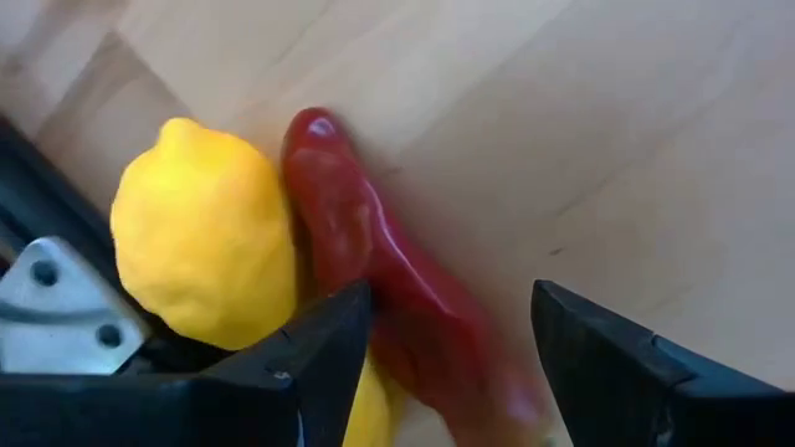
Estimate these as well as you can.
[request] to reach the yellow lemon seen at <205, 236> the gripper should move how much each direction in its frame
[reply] Left: 63 mm; up: 16 mm; forward: 5 mm.
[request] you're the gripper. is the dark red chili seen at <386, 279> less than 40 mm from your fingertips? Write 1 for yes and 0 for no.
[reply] 1
